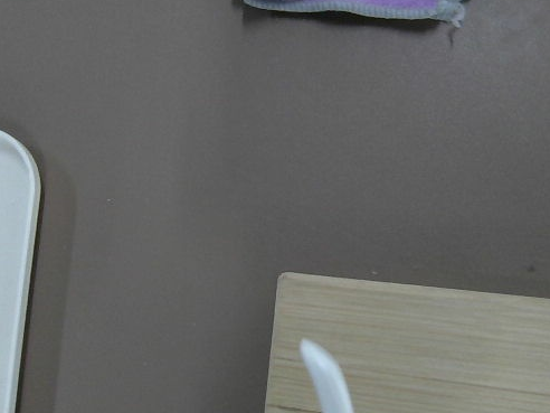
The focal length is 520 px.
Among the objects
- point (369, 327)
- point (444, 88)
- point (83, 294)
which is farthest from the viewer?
point (83, 294)

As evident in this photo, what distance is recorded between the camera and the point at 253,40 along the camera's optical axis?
286 mm

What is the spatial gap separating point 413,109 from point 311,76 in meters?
0.057

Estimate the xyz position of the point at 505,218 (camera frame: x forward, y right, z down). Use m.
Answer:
(0.250, 0.114, 0.006)

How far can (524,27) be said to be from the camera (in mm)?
257

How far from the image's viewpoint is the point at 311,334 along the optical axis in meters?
0.248

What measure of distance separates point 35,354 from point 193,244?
4.35 inches

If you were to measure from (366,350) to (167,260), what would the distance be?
0.118 m

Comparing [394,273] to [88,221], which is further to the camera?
[88,221]

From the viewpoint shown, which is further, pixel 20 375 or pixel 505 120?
pixel 20 375

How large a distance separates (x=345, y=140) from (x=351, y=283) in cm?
7.6

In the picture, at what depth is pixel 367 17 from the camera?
274mm

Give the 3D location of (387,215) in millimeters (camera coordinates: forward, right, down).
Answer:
(262, 58, 5)

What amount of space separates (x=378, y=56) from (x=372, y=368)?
158 mm

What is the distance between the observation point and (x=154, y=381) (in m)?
0.280

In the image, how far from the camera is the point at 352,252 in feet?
0.866

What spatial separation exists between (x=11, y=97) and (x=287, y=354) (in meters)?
0.219

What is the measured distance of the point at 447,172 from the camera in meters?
0.258

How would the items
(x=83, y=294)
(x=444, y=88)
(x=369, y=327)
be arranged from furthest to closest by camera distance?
(x=83, y=294), (x=444, y=88), (x=369, y=327)

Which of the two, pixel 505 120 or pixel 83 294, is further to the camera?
pixel 83 294

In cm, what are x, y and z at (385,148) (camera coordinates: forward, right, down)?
(26.6, 5.7, -3.0)

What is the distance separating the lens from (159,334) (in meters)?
0.282

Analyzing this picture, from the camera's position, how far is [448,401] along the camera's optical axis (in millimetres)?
231
